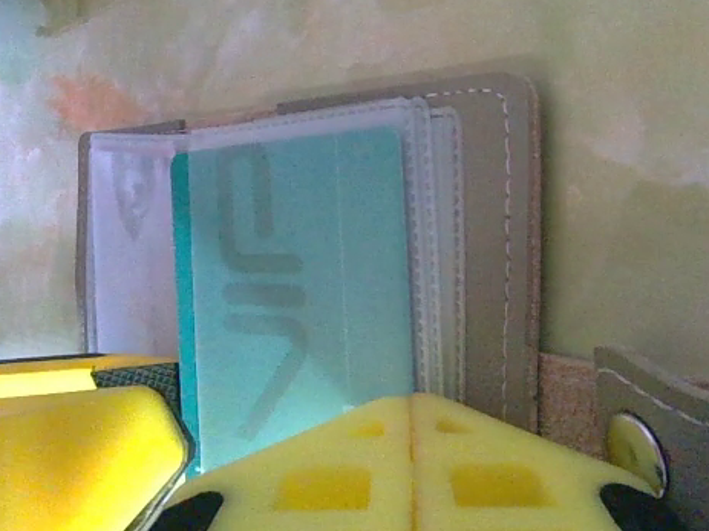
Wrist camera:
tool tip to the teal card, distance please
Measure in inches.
Right now, the teal card is 1.3 in from the gripper tips.
